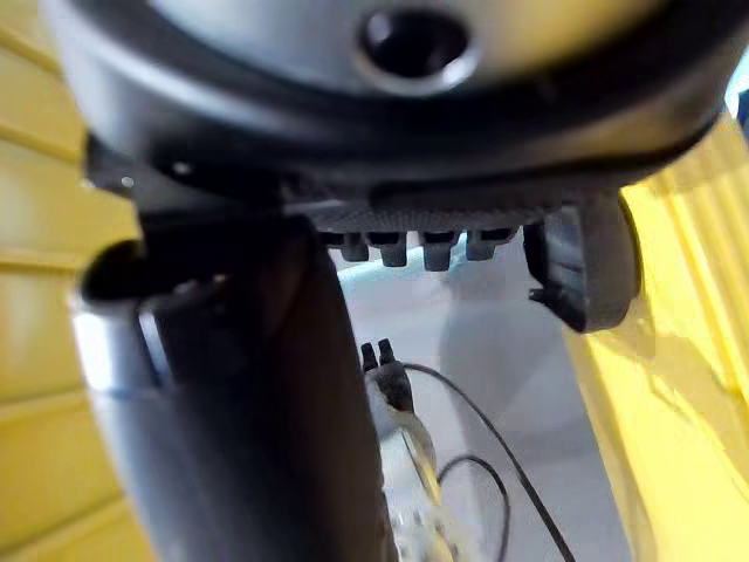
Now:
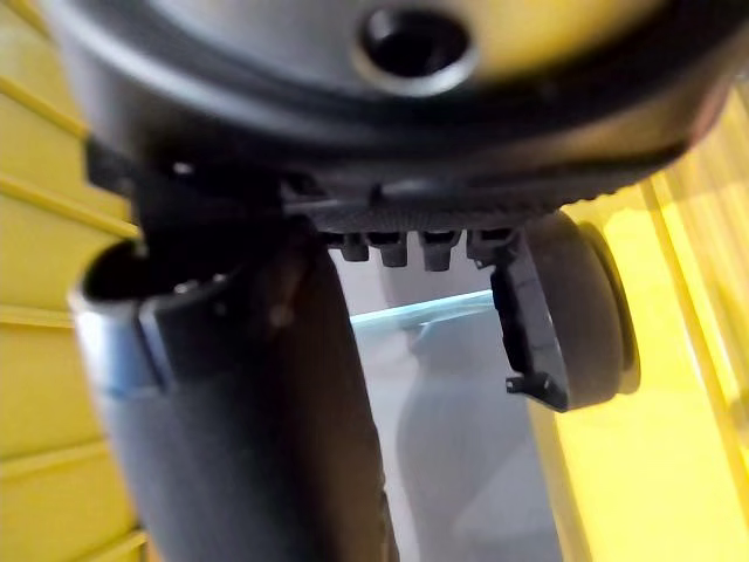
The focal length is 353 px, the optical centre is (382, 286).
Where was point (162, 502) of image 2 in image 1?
on the gripper
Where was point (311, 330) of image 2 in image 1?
on the gripper
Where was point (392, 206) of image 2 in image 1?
on the gripper
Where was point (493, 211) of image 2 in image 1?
on the gripper
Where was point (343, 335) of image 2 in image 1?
on the gripper
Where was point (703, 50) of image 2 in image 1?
on the gripper
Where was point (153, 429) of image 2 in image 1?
on the gripper
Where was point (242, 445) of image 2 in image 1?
on the gripper
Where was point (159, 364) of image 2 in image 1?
on the gripper
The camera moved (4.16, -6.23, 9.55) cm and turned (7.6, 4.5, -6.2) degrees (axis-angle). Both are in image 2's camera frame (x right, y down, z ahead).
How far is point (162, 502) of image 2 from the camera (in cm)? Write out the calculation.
In image 1: it moves with the camera, so can't triangulate
Estimated depth ≈ 4.8 cm
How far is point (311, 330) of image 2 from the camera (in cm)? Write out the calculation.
In image 1: it moves with the camera, so can't triangulate
Estimated depth ≈ 5.6 cm
